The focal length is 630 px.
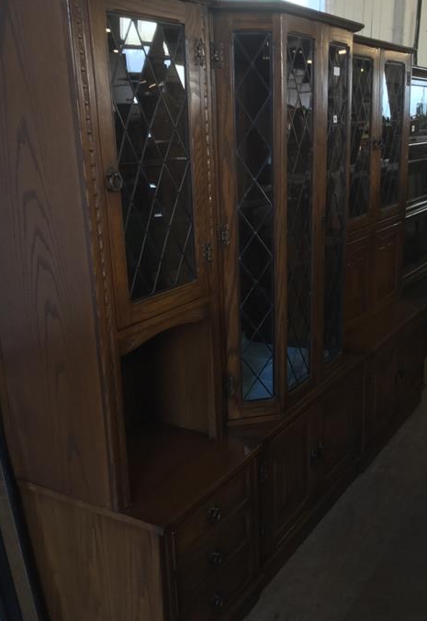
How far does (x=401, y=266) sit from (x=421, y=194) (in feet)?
1.89

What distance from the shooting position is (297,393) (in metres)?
2.19

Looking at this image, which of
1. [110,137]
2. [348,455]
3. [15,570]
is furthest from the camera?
[348,455]

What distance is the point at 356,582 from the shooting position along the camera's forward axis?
2.12 metres

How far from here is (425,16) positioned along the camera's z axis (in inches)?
173

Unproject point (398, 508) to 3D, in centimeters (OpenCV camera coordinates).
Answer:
(75, 81, 254)

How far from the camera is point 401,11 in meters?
4.02

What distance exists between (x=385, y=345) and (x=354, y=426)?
1.35 feet

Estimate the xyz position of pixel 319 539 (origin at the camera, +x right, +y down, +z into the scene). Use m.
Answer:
(0.40, 0.86, 2.34)

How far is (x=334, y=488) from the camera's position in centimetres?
254

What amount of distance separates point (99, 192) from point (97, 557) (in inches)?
37.9

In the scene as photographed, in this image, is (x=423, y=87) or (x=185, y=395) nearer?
(x=185, y=395)

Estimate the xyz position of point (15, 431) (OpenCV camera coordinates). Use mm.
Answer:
(-526, 321, 1648)

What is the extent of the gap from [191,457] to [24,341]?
61cm

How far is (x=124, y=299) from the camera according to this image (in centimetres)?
145

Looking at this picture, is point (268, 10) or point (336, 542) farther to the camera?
point (336, 542)

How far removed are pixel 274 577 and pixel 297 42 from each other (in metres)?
1.74

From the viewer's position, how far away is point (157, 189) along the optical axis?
1533mm

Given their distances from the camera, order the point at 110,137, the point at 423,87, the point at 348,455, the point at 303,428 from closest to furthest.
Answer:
the point at 110,137 → the point at 303,428 → the point at 348,455 → the point at 423,87

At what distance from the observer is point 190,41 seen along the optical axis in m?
1.56

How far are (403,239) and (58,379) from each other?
2422 mm

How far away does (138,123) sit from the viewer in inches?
57.1

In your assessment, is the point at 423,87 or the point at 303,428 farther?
the point at 423,87
